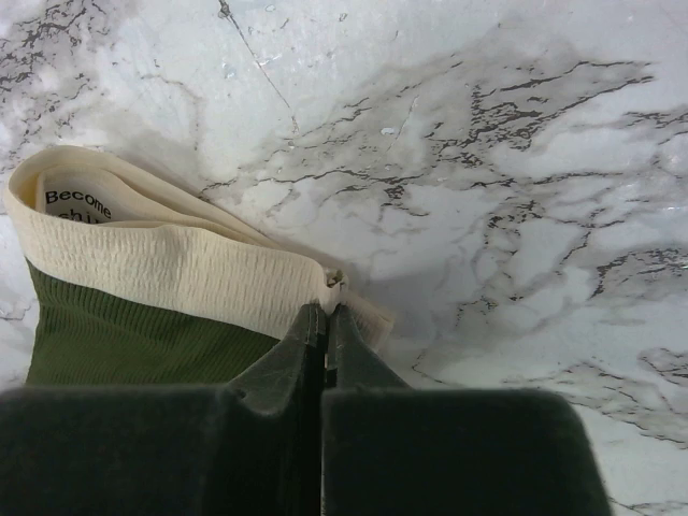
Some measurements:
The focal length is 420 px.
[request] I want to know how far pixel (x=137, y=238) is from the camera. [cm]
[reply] 14.8 cm.
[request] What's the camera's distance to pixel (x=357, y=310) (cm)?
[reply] 14.6 cm.
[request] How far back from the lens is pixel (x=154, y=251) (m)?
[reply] 0.151 m.
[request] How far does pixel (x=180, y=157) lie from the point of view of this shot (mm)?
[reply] 147 mm.
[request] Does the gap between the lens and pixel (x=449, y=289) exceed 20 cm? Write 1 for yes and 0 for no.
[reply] 0
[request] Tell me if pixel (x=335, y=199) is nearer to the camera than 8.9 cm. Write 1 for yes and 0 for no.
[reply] 0
